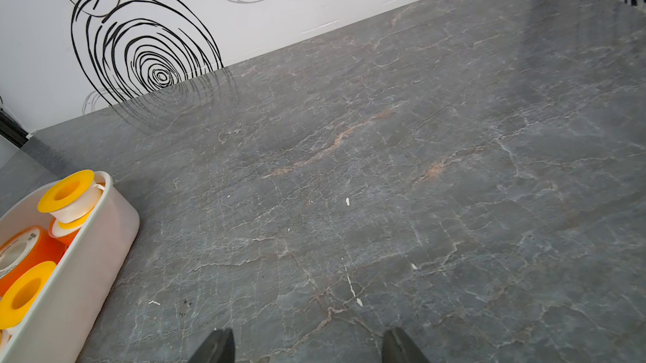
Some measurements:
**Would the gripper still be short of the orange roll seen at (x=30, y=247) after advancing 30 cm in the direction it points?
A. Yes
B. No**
B

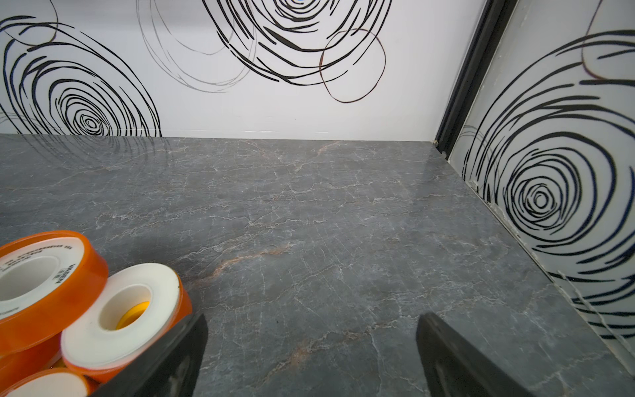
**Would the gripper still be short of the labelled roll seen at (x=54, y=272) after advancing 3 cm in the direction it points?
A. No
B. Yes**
B

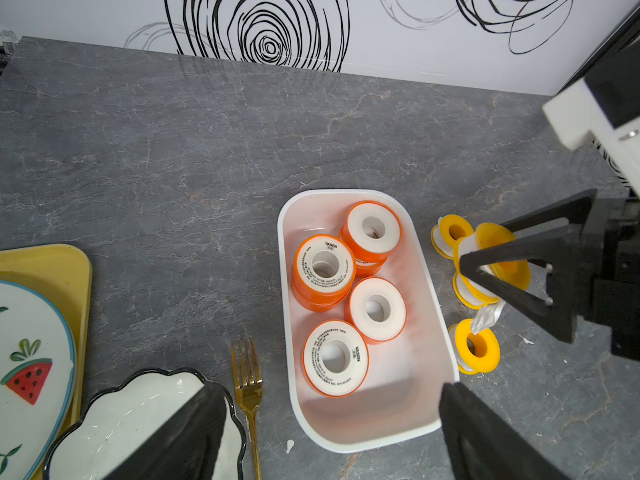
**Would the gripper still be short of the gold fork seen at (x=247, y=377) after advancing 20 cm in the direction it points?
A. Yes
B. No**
B

